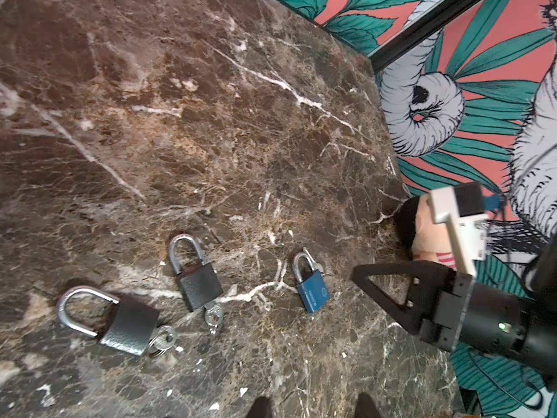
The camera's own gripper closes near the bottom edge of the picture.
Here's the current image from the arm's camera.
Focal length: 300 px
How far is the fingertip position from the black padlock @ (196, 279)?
I'd put it at 18.3 cm.
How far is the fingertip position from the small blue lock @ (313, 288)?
I'd put it at 25.0 cm.
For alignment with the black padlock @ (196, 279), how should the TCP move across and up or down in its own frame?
Aligning the claw with the black padlock @ (196, 279) in gripper coordinates takes 9.0 cm left and 5.4 cm down.
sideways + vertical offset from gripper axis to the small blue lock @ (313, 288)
It's 0.9 cm right and 11.5 cm down in the gripper's frame.
